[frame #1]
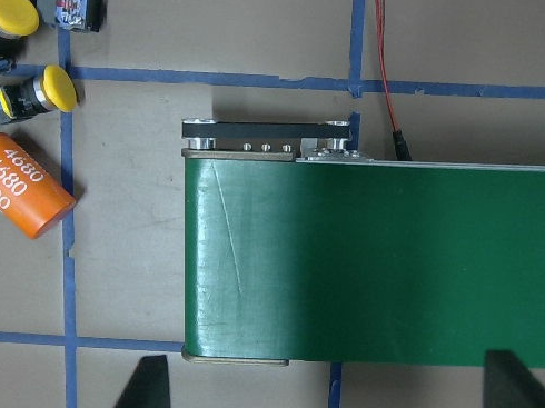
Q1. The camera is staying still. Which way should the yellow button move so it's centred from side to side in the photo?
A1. right

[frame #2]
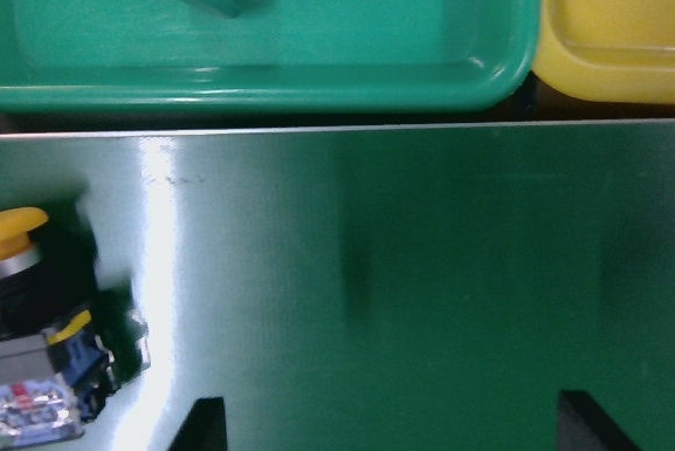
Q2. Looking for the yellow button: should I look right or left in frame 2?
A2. left

